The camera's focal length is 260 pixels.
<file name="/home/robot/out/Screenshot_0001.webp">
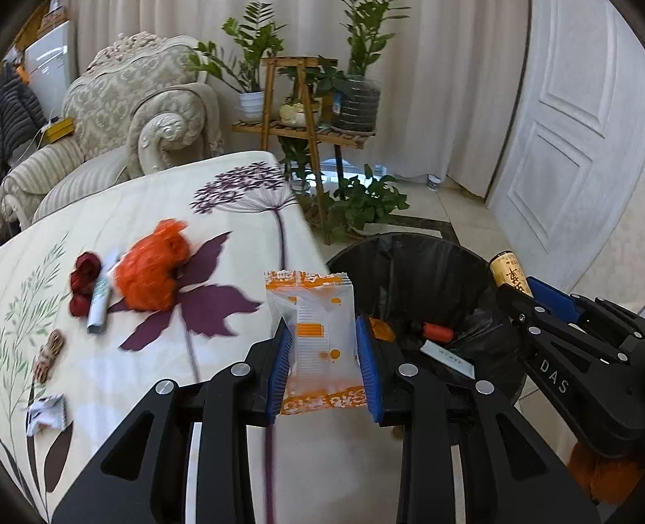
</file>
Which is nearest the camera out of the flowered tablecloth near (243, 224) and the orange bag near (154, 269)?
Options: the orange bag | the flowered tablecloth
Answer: the orange bag
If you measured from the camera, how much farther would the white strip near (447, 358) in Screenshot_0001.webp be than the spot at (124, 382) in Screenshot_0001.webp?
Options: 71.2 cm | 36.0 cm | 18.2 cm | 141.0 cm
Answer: 18.2 cm
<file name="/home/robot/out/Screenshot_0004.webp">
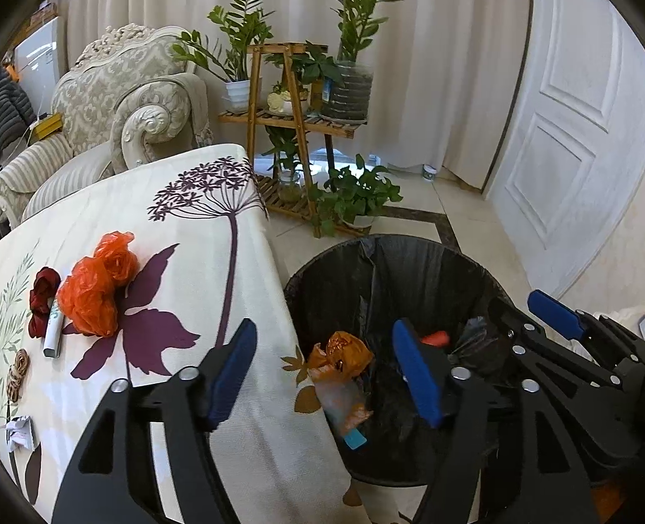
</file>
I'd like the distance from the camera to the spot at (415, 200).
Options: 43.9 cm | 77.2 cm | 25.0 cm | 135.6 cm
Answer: 135.6 cm
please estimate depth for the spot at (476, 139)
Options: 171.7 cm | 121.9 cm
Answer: 121.9 cm
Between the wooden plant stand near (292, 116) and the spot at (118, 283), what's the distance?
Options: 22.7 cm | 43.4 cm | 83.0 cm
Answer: 83.0 cm
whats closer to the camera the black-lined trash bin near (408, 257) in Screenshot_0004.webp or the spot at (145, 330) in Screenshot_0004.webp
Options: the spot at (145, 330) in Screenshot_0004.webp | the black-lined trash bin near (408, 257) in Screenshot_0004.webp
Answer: the spot at (145, 330) in Screenshot_0004.webp
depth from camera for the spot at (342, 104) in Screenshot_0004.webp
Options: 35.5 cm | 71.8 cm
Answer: 71.8 cm
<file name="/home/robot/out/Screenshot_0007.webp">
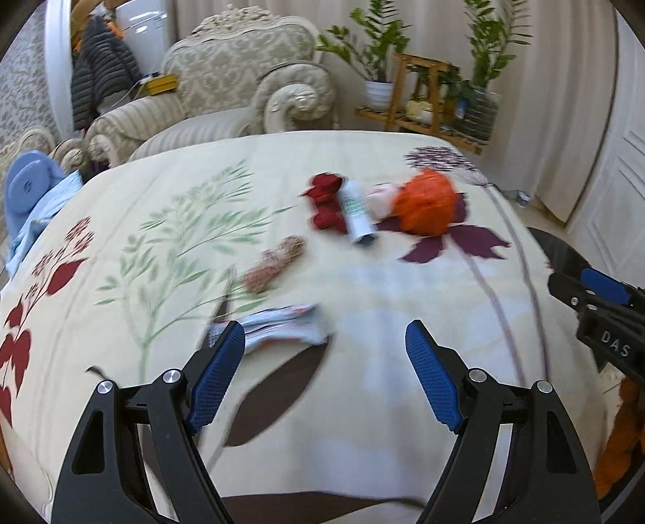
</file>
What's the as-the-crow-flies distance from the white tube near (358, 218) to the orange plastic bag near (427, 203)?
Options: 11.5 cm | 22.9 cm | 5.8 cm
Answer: 5.8 cm
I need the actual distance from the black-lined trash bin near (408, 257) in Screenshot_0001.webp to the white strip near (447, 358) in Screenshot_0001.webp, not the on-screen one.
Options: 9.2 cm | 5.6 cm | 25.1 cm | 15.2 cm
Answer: 15.2 cm
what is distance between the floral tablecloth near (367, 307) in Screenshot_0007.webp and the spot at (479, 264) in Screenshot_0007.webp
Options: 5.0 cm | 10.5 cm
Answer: 10.5 cm
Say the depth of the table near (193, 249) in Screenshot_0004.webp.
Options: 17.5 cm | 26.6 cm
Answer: 17.5 cm
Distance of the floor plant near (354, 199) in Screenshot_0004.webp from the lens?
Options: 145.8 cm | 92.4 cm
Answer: 92.4 cm
